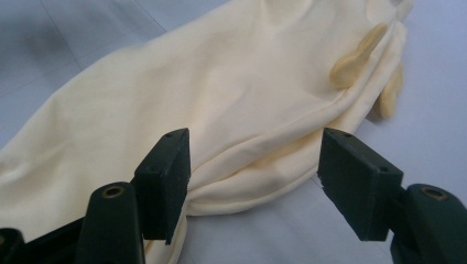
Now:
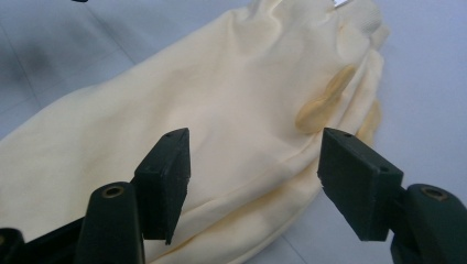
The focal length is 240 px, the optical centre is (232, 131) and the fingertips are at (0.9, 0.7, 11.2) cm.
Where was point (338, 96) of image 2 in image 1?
[367, 56]
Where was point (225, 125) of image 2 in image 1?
[259, 84]
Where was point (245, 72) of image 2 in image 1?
[276, 39]
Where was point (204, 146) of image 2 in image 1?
[242, 99]
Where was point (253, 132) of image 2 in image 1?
[286, 89]
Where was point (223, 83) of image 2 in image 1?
[255, 48]
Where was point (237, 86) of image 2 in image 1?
[269, 51]
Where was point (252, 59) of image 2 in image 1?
[284, 28]
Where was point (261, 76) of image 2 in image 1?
[293, 41]
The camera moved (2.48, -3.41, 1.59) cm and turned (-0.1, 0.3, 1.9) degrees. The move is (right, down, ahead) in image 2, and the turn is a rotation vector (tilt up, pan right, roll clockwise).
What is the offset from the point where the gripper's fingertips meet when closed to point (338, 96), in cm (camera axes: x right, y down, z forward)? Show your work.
In image 1: (367, 56)
Lens distortion: small
With the camera's turn undone = (367, 56) rotated by (0.1, -0.3, -1.9) degrees = (363, 51)
Disparity in y = 51 - 96 = -45 px
Pixels from centre = 51 - 131 = -80 px
Depth = (focal length × move down - pixels from centre × move ahead) / disparity = (240 × (-3.41) - (-80) × 1.59) / (-45) = (-818.4 - (-127.2)) / (-45) = -691.2 / (-45) = 15.4 cm
Right of the camera = (x - centre x) × depth / focal length = (338 - 232) × 15.4 / 240 = 6.8 cm
Down from the camera = (y - centre y) × depth / focal length = (96 - 131) × 15.4 / 240 = -2.2 cm
From the fingertips = (right, down, depth) - fingertips = (6.8, -2.2, 15.4) - (0.9, 0.7, 11.2) = (5.9, -2.9, 4.2) cm
Would closing now pinch that exact spot? no
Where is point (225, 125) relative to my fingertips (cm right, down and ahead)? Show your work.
In image 1: (259, 84)
Lens distortion: small
With the camera's turn undone = (259, 84) rotated by (0.1, -0.3, -1.9) degrees = (256, 83)
Disparity in y = 83 - 125 = -42 px
Pixels from centre = 83 - 131 = -48 px
Depth = (focal length × move down - pixels from centre × move ahead) / disparity = (240 × (-3.41) - (-48) × 1.59) / (-42) = (-818.4 - (-76.32)) / (-42) = -742.08 / (-42) = 17.7 cm
Right of the camera = (x - centre x) × depth / focal length = (225 - 232) × 17.7 / 240 = -0.5 cm
Down from the camera = (y - centre y) × depth / focal length = (125 - 131) × 17.7 / 240 = -0.4 cm
From the fingertips = (right, down, depth) - fingertips = (-0.5, -0.4, 17.7) - (0.9, 0.7, 11.2) = (-1.4, -1.1, 6.5) cm
Would closing now pinch that exact spot? no
